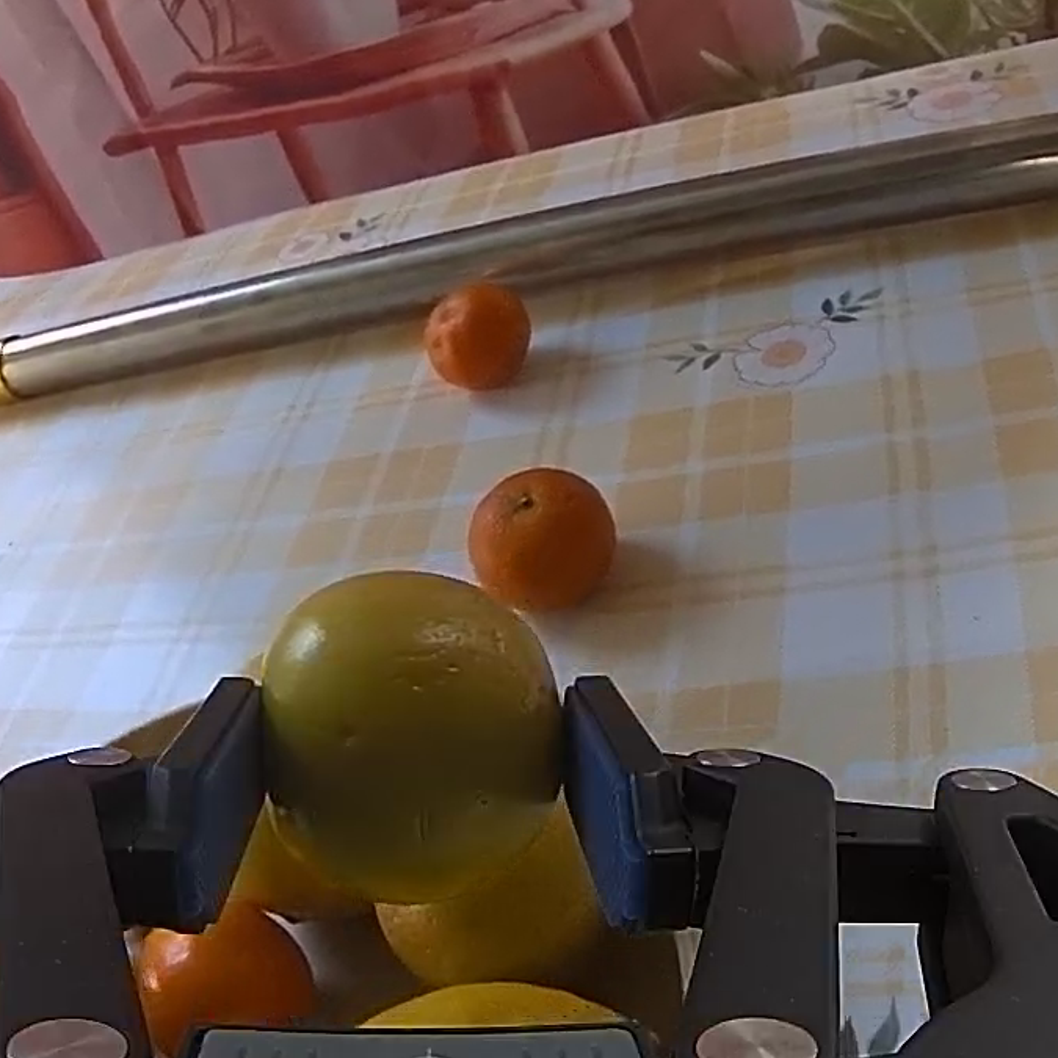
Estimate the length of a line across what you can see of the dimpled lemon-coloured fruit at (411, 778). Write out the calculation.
Real span ≈ 3.9 cm
Endpoints: (411, 572), (411, 902)
Span in pixels = 902 − 572 = 330 px
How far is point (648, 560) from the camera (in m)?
0.299
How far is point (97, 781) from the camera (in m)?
0.096
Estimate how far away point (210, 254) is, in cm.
58.6
